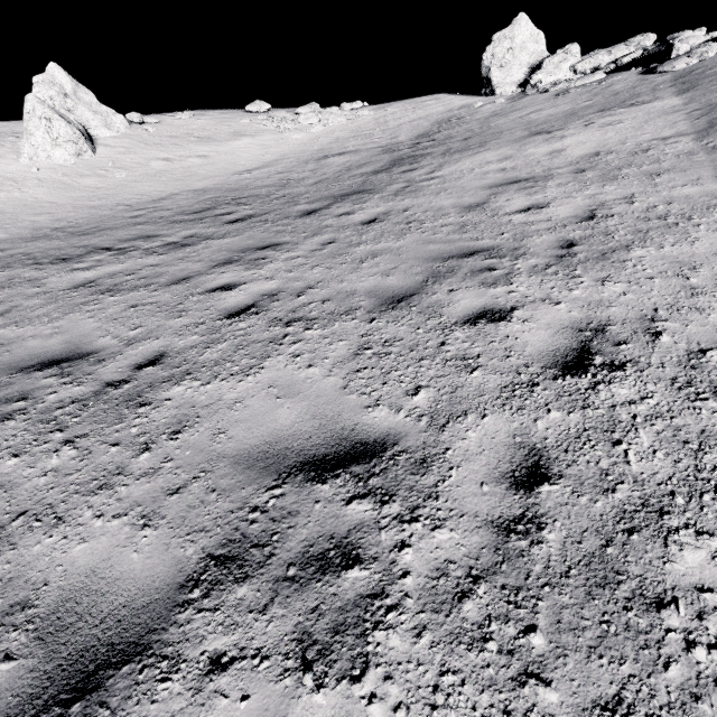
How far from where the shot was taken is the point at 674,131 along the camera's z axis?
8.62 metres

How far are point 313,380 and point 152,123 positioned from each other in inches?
958

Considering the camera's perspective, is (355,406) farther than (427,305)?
No

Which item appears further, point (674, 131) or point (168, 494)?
point (674, 131)

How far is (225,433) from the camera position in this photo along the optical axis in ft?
10.2

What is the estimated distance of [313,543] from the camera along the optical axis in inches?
87.4

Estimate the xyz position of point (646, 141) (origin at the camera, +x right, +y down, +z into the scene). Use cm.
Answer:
(690, -518, 857)

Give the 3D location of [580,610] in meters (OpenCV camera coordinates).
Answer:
(1.11, 1.26, 1.79)

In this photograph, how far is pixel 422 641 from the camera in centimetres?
176

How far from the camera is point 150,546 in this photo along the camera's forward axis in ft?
7.65

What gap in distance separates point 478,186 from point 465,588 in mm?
8783

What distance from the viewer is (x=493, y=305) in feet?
13.6

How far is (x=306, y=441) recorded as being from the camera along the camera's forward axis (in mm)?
2902

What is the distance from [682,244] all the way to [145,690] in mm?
6758

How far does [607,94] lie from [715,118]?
551 centimetres

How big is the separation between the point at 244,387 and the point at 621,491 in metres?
3.13

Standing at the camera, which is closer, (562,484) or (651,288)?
(562,484)

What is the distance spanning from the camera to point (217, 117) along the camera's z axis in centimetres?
2267

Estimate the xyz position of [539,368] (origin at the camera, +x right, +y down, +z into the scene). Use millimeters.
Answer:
(1620, 85, 3209)

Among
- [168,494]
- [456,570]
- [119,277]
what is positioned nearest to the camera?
[456,570]

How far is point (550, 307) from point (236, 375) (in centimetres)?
347

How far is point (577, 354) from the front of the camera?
129 inches

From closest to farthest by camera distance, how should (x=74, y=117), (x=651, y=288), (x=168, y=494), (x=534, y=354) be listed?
(x=168, y=494) < (x=534, y=354) < (x=651, y=288) < (x=74, y=117)
